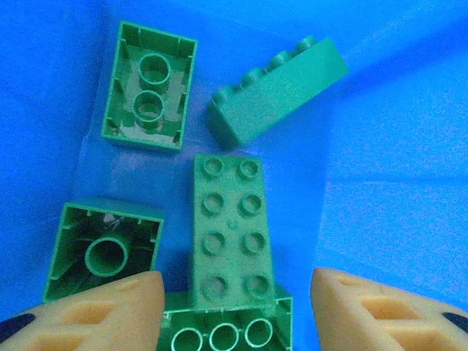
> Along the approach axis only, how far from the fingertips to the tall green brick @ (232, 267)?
About 1.6cm.
